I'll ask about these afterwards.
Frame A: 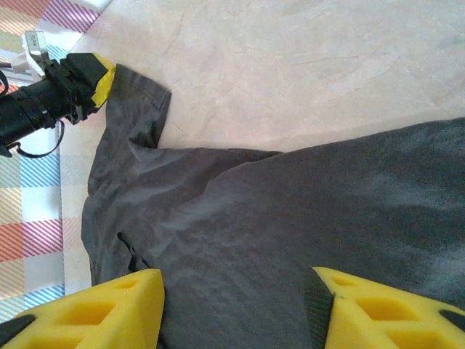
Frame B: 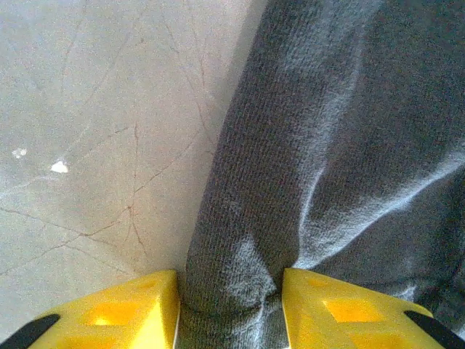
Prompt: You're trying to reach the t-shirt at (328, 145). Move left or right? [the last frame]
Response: right

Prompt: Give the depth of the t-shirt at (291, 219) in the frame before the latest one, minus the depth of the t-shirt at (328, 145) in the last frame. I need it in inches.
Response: 6.5

